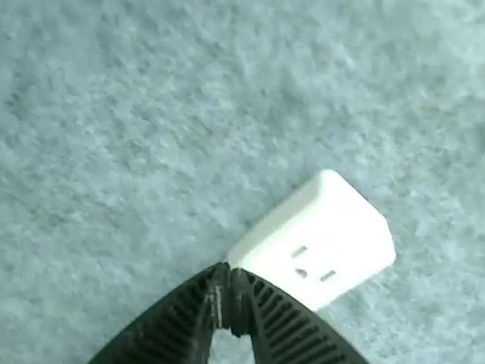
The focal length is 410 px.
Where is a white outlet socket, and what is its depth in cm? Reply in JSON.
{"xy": [319, 236], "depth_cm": 12.3}
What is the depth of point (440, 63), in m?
0.11
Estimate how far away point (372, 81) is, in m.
0.12
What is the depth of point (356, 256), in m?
0.13
